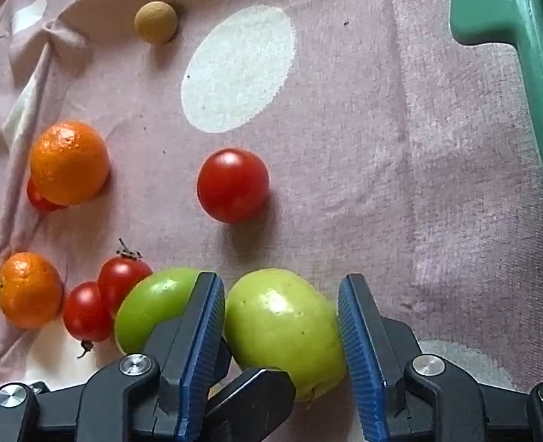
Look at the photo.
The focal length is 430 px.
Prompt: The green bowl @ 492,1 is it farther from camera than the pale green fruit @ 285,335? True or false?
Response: False.

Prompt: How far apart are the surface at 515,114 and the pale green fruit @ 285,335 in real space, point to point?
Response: About 84 millimeters.

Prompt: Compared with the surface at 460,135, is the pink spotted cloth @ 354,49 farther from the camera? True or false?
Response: True.

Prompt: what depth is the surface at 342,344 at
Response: About 114 millimeters.

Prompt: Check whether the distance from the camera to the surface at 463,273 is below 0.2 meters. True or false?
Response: True.

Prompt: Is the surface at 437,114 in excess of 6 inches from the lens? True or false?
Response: False.

